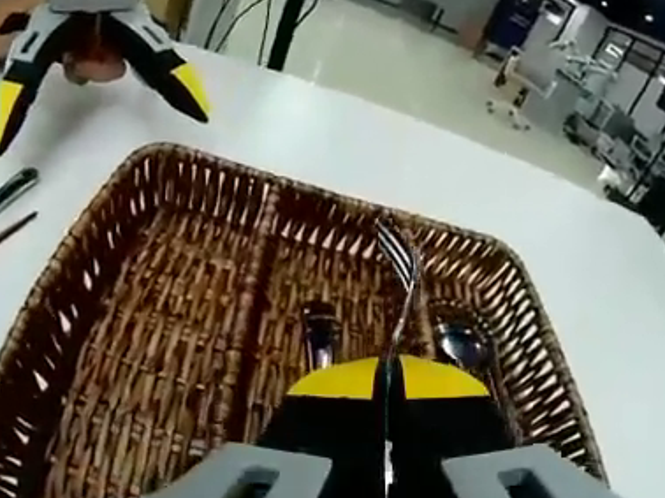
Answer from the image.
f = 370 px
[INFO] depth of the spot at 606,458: 7.2 inches
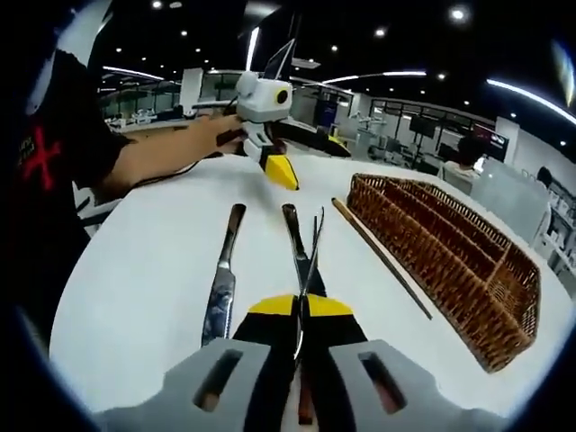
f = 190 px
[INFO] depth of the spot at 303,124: 12.1 inches
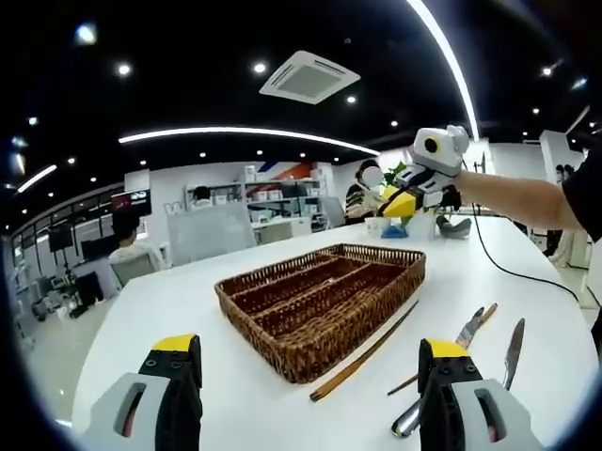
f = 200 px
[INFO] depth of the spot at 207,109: 87.6 inches
